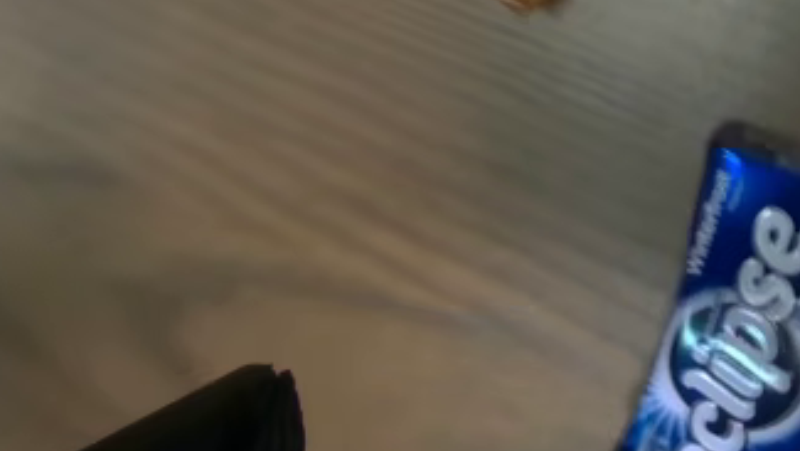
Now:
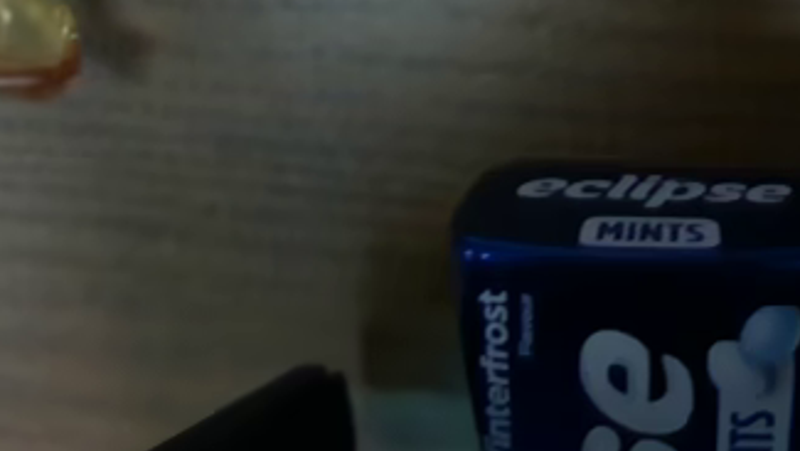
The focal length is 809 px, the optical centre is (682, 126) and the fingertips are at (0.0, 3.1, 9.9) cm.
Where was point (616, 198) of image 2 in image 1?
[796, 153]
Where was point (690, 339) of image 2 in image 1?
out of view
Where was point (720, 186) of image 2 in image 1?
out of view
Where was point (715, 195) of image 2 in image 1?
out of view
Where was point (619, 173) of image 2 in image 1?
[797, 143]
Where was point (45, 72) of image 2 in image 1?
[528, 2]
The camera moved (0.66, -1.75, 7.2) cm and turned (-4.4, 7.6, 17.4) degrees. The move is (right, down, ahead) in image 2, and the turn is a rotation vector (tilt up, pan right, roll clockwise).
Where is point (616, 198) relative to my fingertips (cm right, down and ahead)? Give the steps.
Same point in image 1: (796, 153)
Lens distortion: small
Corrected for the turn = (796, 153) rotated by (4.4, -7.6, -17.4) degrees = (683, 73)
Shift in y = 73 − 198 = -125 px
Pixels from centre = 73 − 126 = -53 px
Depth = (focal length × move down − pixels from centre × move ahead) ÷ shift = (809 × (-1.75) − (-53) × 7.2) ÷ (-125) = (-1415.75 − (-381.6)) ÷ (-125) = -1034.15 ÷ (-125) = 8.3 cm
Right of the camera = (x − centre x) × depth ÷ focal length = (616 − 682) × 8.3 ÷ 809 = -0.7 cm
Down from the camera = (y − centre y) × depth ÷ focal length = (198 − 126) × 8.3 ÷ 809 = 0.7 cm
Offset = (right, down, depth) − fingertips = (-0.7, 0.7, 8.3) − (0.0, 3.1, 9.9) = (-0.7, -2.4, -1.6) cm
Between the fingers? no
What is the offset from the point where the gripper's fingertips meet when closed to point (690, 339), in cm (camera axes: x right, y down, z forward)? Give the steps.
Same point in image 1: out of view, so can't triangulate
Estimated depth ≈ 7.4 cm
Right of the camera = (x − centre x) × depth ÷ focal length = (690 − 682) × 7.4 ÷ 809 = 0.1 cm
Down from the camera = (y − centre y) × depth ÷ focal length = (339 − 126) × 7.4 ÷ 809 = 1.9 cm
Offset = (right, down, depth) − fingertips = (0.1, 1.9, 7.4) − (0.0, 3.1, 9.9) = (0.1, -1.2, -2.5) cm
Between the fingers? no
